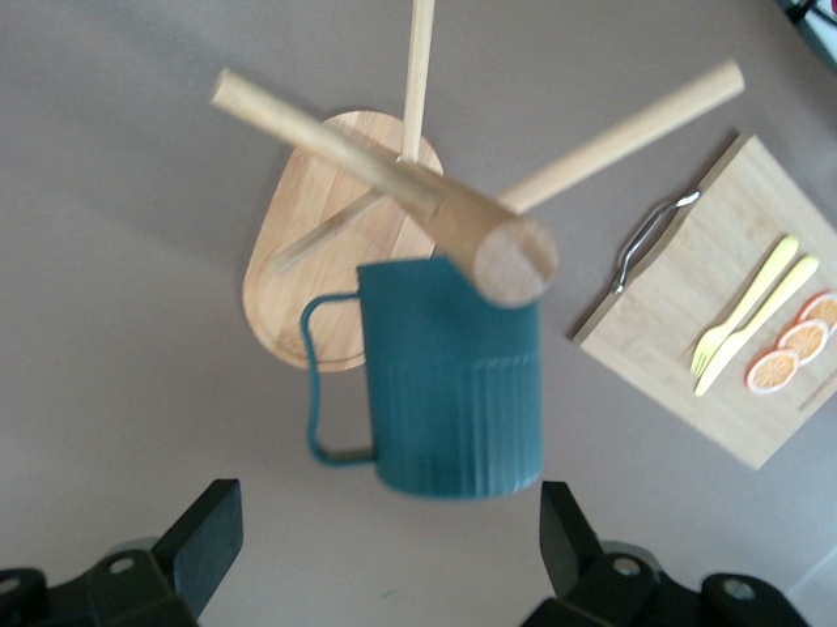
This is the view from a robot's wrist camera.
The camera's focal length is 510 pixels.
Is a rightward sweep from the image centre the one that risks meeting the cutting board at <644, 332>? Yes
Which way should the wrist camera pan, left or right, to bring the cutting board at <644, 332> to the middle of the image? Right
